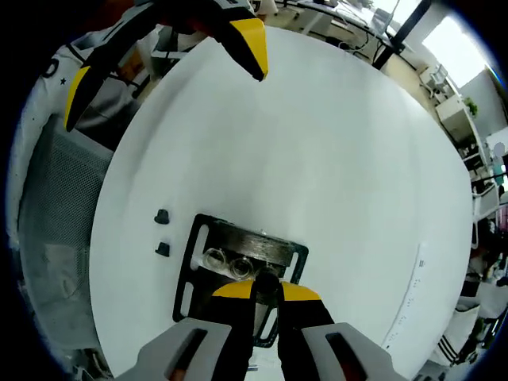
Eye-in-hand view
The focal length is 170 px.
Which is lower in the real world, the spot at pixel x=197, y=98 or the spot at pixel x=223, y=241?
spot at pixel x=197, y=98
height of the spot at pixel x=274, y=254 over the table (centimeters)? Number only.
4.5
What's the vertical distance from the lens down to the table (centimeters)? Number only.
19.5
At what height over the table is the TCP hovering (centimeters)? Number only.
6.3
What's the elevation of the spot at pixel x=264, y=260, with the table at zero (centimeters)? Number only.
4.6
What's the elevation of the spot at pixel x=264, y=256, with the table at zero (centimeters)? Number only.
4.6
